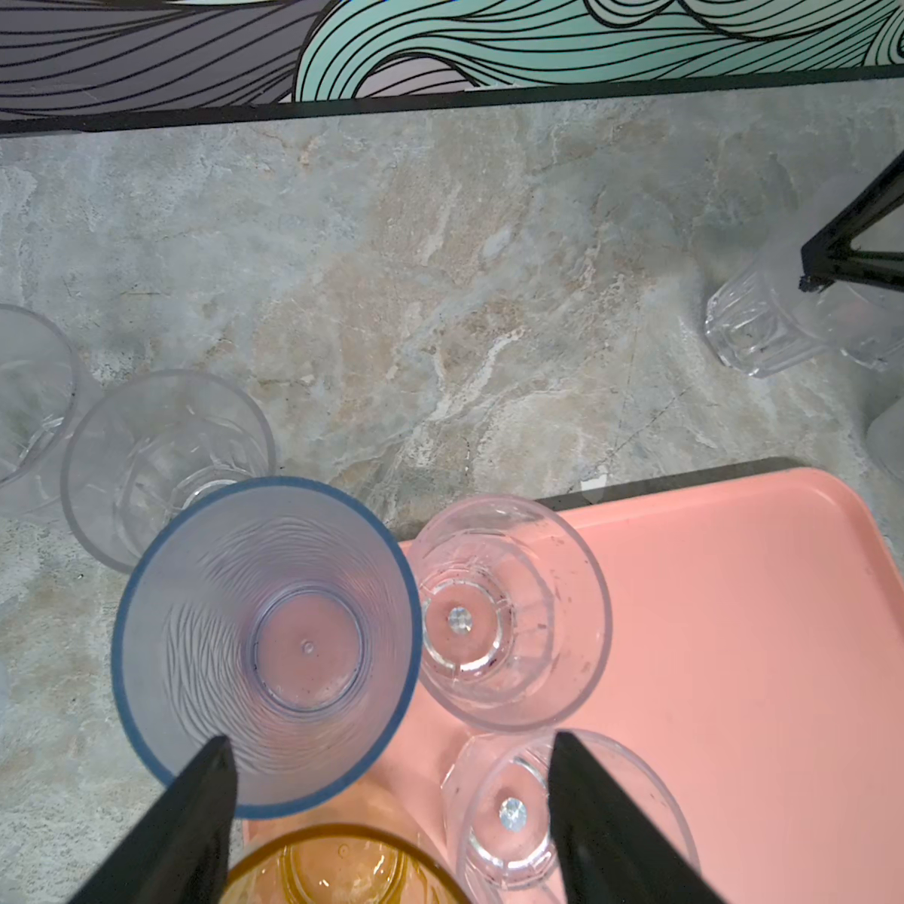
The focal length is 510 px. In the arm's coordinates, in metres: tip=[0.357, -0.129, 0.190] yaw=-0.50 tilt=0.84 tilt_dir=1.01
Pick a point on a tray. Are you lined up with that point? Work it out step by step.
Tray: at (777, 688)
Going straight down, the gripper lands at: (383, 726)
Error right in the picture: about 0.226 m
Error up in the picture: about 0.004 m
Picture right, in the arm's axes = (cos(yaw), sin(yaw)) = (cos(-0.50), sin(-0.50)) = (0.878, -0.479)
Picture up, in the arm's axes = (-sin(yaw), cos(yaw)) = (0.479, 0.878)
Move = error right * picture right + error up * picture up = 0.226 * (0.878, -0.479) + 0.004 * (0.479, 0.878) = (0.200, -0.105) m
Goal = tip + move = (0.357, -0.129) + (0.200, -0.105) = (0.557, -0.234) m
Distance to move = sqrt(0.200^2 + (-0.105)^2) = 0.226 m
Lined up (within 0.02 m)? 0.226 >= 0.02, so no
